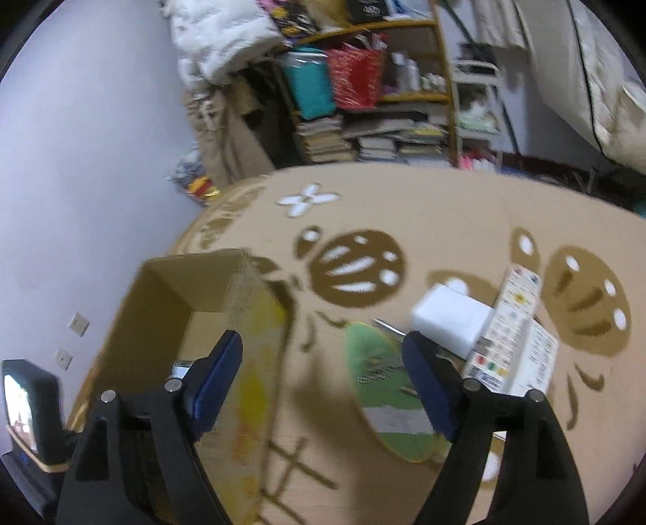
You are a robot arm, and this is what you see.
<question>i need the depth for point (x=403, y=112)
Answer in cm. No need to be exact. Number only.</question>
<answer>87</answer>
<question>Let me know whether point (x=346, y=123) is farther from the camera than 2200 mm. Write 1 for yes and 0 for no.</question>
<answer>0</answer>
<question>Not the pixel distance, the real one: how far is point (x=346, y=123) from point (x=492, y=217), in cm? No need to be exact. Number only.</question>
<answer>91</answer>
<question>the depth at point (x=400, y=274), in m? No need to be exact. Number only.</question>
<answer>0.27</answer>
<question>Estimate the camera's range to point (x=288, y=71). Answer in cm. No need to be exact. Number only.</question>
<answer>75</answer>
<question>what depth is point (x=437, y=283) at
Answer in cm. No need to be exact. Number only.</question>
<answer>24</answer>
